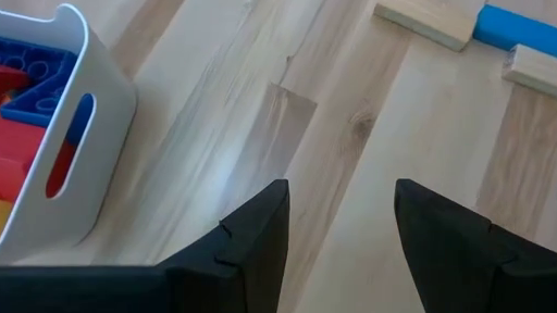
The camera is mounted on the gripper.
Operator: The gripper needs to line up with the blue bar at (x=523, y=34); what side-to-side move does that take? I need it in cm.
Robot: 15.3 centimetres to the right
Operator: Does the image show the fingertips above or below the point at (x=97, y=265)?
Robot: above
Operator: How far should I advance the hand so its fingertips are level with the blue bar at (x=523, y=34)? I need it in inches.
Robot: 7.1 inches
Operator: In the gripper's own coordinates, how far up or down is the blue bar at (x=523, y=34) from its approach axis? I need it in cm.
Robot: 3.7 centimetres up
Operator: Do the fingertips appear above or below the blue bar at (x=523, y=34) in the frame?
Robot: below
